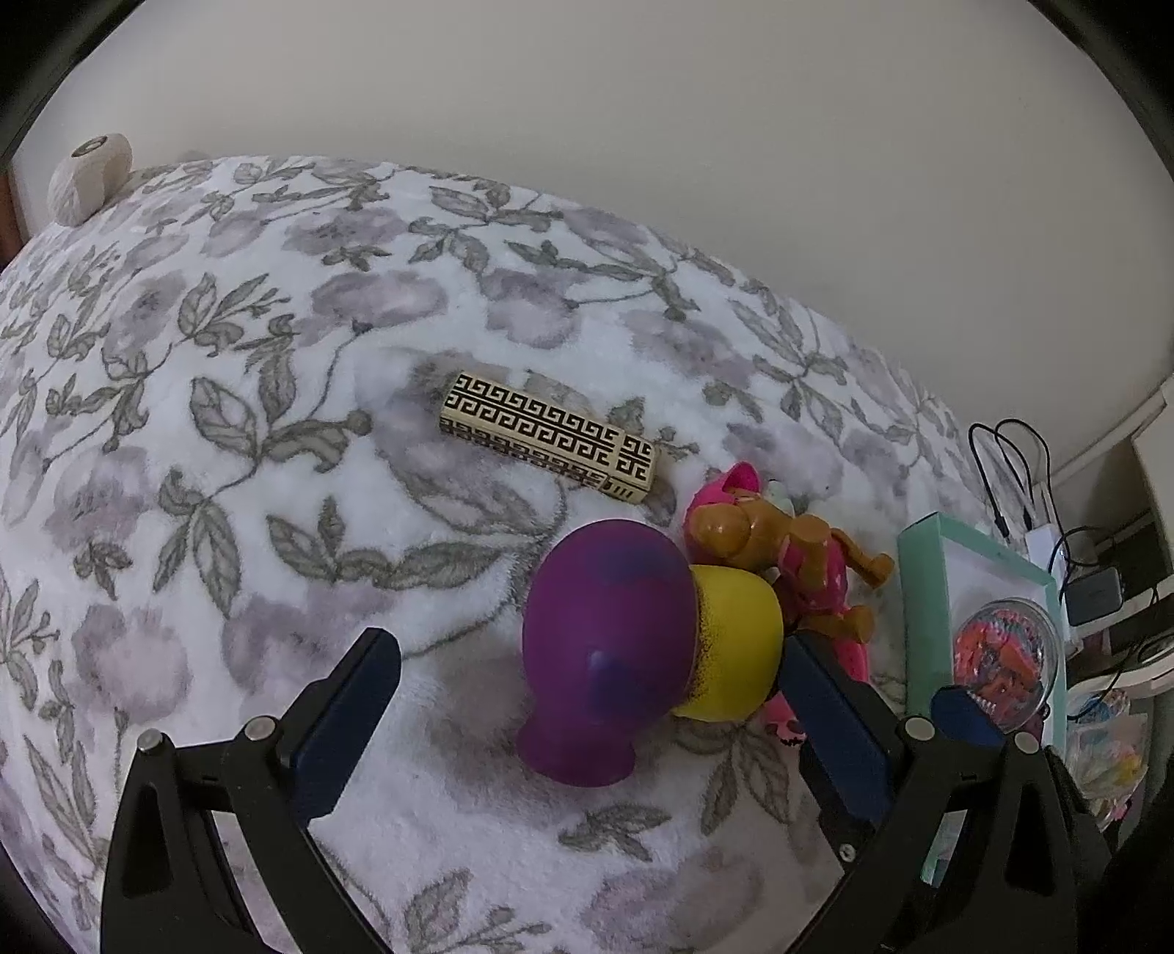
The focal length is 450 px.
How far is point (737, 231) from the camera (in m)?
0.279
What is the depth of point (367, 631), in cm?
10.0
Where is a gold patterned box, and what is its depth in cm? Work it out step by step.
Pixel: (503, 419)
Opposite edges: (445, 396), (653, 476)
Size in the image = √((653 - 445)² + (476 - 396)²) = 223 px
Physical size ≈ 8.0 cm
Distance = focal length · physical size / size in the image = 450 · 8.0 / 223 = 16.1 cm
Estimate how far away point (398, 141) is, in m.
0.250
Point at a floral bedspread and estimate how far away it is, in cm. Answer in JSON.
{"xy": [234, 481], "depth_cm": 12.9}
